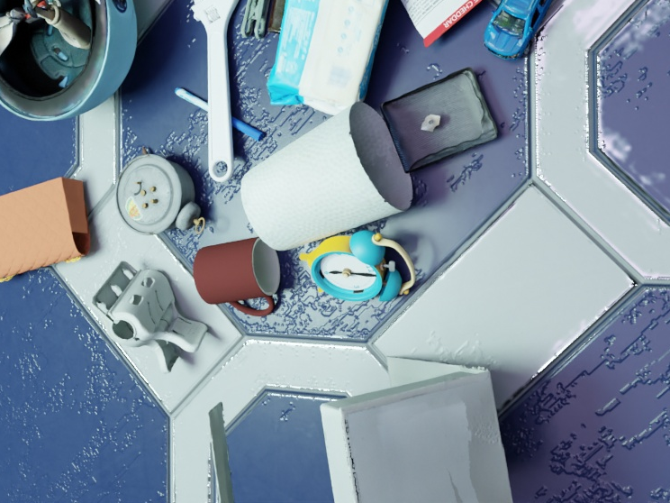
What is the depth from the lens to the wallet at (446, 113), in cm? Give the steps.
Edge pixels: (392, 140), (486, 102)
Real size across the line of sight ≈ 11.5 cm
Size in pixels = √((486 − 392)² + (140 − 102)²) = 101 px
Focal length ≈ 830 px
Depth = focal length × real size / size in pixels = 830 × 11.5 / 101 = 94.5 cm
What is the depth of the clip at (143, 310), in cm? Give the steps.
Edge pixels: (120, 263), (192, 352)
Real size across the line of sight ≈ 14.5 cm
Size in pixels = √((192 − 120)² + (352 − 263)²) = 114 px
Depth = focal length × real size / size in pixels = 830 × 14.5 / 114 = 105.6 cm
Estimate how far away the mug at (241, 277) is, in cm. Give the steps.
Edge pixels: (192, 275), (280, 275)
Real size across the line of sight ≈ 10.9 cm
Size in pixels = 280 − 192 = 88 px
Depth = focal length × real size / size in pixels = 830 × 10.9 / 88 = 102.8 cm
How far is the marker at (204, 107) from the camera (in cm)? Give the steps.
Edge pixels: (175, 89), (263, 138)
Real size across the line of sight ≈ 13.0 cm
Size in pixels = √((263 − 175)² + (138 − 89)²) = 101 px
Depth = focal length × real size / size in pixels = 830 × 13.0 / 101 = 106.8 cm
